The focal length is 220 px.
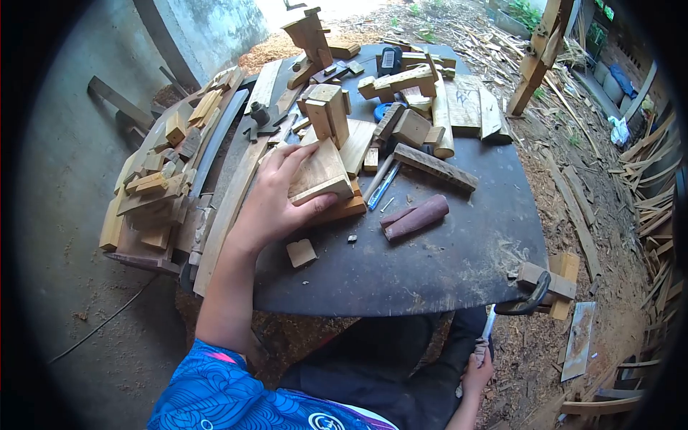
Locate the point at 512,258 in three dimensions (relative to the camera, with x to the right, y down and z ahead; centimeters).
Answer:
(25.3, 6.3, 28.2)

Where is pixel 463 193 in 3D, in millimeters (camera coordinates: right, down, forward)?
(182, -43, 333)

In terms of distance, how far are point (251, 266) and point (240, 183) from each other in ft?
0.640

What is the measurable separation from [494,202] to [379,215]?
20.5 centimetres

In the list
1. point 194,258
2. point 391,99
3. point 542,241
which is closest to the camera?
point 542,241

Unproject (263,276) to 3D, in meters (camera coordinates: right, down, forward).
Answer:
(-0.144, 0.091, 0.325)

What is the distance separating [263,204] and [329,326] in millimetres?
849

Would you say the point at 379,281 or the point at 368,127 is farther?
the point at 368,127

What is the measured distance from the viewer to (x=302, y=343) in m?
0.915

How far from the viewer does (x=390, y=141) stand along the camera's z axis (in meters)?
0.386

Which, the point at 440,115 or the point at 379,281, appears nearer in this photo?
the point at 379,281

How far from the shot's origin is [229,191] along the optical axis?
1.257 ft

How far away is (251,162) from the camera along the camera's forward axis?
40.1 cm

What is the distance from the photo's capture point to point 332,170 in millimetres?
285

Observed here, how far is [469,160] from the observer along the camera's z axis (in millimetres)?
359

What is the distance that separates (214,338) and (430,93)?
57.6cm

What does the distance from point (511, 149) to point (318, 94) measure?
0.390m

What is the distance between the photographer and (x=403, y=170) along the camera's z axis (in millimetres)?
365

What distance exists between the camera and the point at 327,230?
0.342 metres

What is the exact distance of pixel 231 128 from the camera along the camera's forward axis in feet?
1.873

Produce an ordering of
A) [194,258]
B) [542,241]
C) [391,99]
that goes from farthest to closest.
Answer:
[391,99], [194,258], [542,241]

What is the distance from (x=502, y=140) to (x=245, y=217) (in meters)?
0.485

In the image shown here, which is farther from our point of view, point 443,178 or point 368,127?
point 368,127
